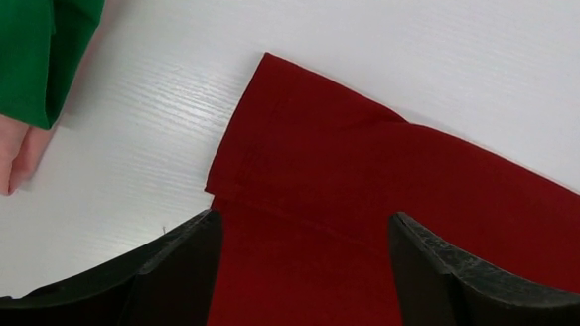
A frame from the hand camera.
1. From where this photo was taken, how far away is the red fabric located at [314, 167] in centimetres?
24.9 centimetres.
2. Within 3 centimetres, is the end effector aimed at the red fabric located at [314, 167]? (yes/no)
No.
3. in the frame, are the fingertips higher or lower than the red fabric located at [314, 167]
Lower.
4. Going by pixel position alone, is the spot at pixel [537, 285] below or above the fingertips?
Below.
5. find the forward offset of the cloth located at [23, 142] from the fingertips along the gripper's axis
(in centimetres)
7.5 centimetres.
